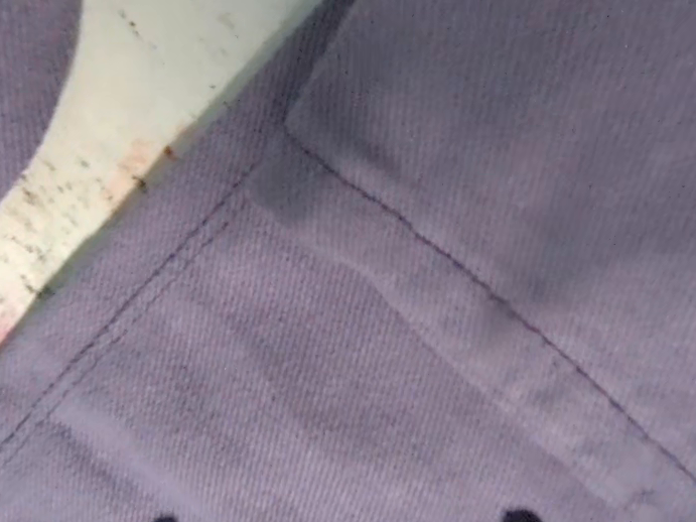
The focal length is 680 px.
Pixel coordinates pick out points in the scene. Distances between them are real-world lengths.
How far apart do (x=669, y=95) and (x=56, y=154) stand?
115 millimetres

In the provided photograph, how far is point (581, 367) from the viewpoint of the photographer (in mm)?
126

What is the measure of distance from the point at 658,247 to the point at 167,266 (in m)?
0.092

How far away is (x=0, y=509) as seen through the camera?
17.4cm

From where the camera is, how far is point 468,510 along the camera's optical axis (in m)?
0.147

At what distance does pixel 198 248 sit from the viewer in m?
0.138

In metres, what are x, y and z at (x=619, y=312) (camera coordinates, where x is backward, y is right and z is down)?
(-0.121, 0.047, 0.007)

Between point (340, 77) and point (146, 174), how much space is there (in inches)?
1.82

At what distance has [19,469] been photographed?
0.551 feet

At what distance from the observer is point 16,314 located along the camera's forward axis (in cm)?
15.4

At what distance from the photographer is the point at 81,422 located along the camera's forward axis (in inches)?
6.23

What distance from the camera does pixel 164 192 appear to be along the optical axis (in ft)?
0.441

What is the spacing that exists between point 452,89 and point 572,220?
2.9 centimetres

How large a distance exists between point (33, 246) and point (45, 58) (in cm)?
4.2

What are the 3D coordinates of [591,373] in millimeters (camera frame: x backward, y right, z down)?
(-126, 43, 17)

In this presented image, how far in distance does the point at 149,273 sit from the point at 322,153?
47 mm

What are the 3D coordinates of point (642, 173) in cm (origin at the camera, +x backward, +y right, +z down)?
(-11.1, 4.8, -1.4)

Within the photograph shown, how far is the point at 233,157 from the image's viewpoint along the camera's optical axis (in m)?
0.129
